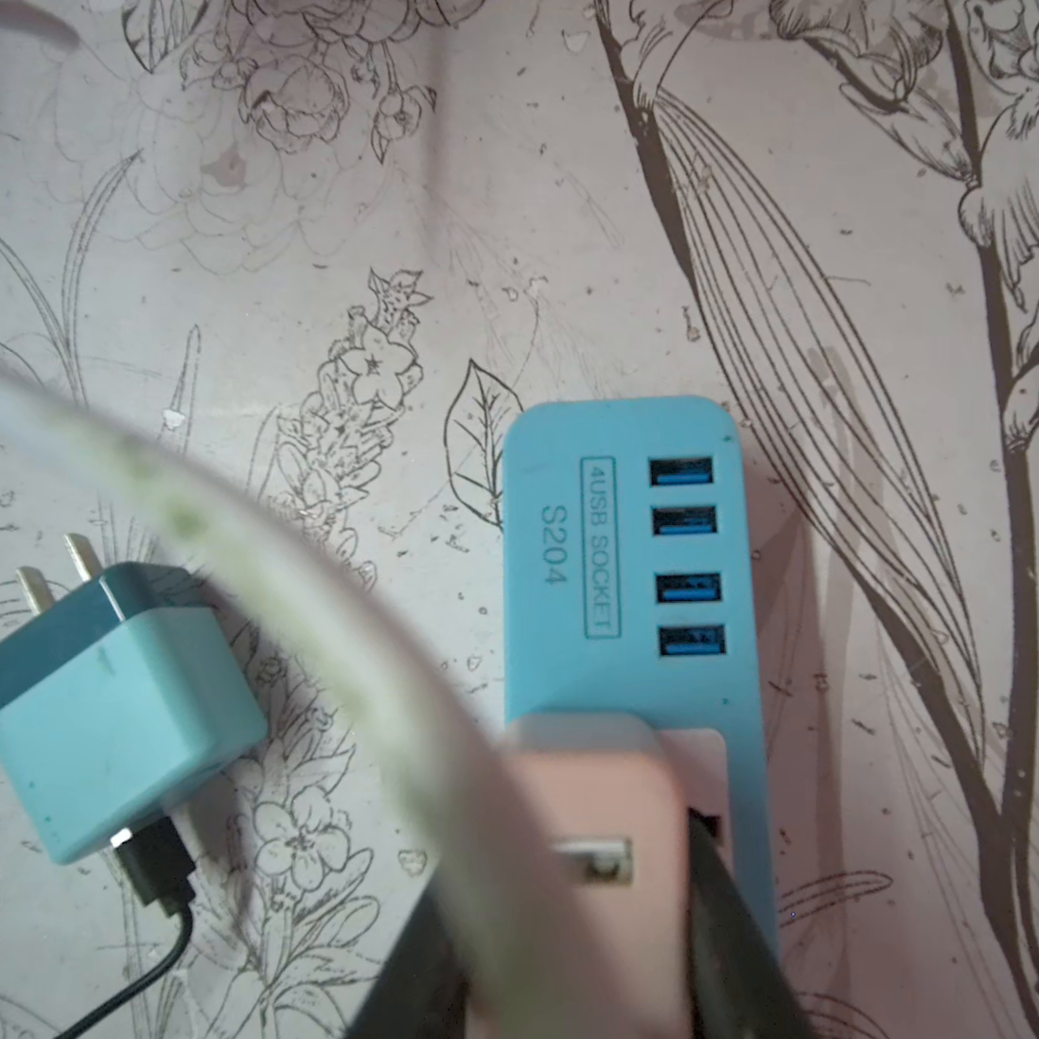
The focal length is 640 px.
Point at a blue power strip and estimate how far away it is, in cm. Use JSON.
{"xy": [627, 537], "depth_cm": 12.6}
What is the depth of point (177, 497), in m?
0.163
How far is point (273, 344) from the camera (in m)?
0.171
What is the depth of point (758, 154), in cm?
17.4
